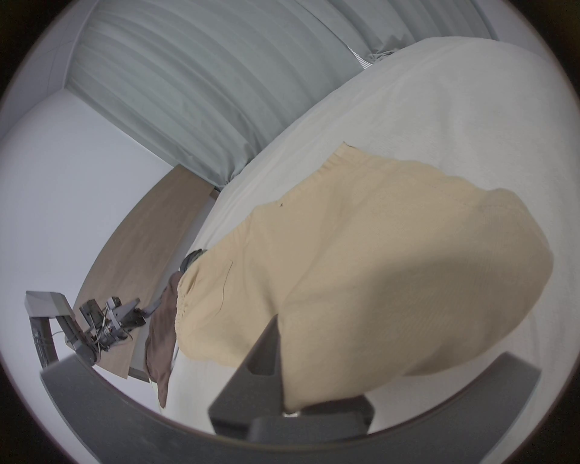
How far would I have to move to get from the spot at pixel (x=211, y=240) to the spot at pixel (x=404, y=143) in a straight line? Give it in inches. 24.1 inches.
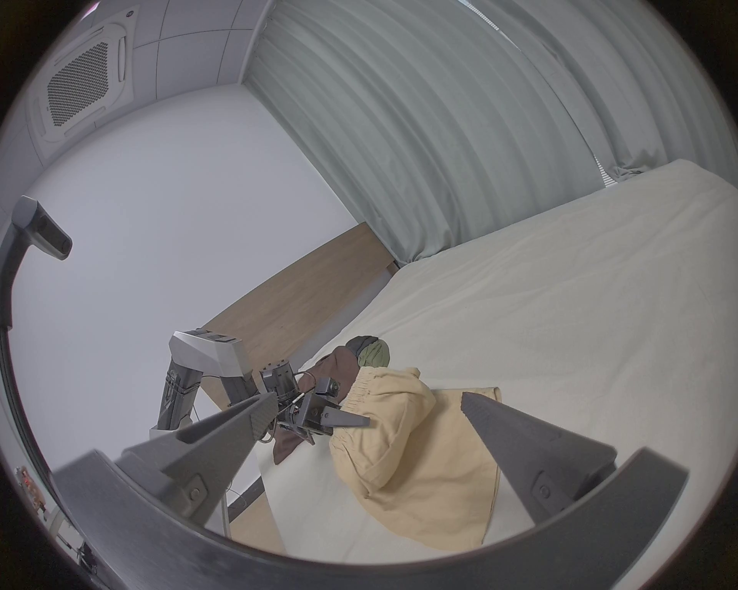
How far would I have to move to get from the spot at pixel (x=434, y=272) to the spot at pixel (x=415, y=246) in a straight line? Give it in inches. 18.0 inches.
